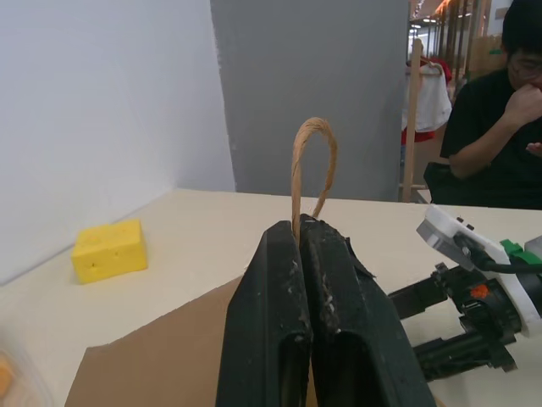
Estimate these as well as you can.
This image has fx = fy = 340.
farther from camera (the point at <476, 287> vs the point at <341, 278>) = The point at <476, 287>
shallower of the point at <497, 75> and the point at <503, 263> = The point at <503, 263>
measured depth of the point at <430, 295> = 10.2 inches
